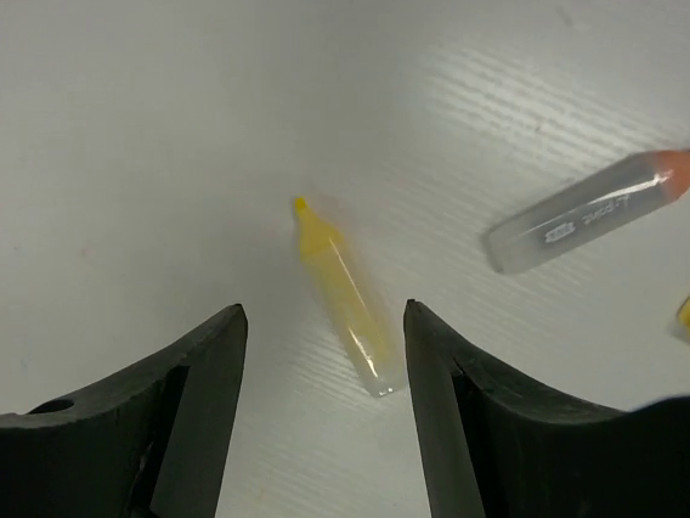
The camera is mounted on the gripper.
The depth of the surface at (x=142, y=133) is 22.8 cm.
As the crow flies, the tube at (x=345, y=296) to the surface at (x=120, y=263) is 11.6 cm.
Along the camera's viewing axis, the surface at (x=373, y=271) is 23.3 cm out.
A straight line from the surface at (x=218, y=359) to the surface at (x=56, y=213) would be 17.9 cm long.
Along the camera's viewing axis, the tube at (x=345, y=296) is 23.0 cm out.
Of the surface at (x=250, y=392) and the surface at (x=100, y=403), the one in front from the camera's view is the surface at (x=100, y=403).
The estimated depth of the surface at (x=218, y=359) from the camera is 11.2 cm.
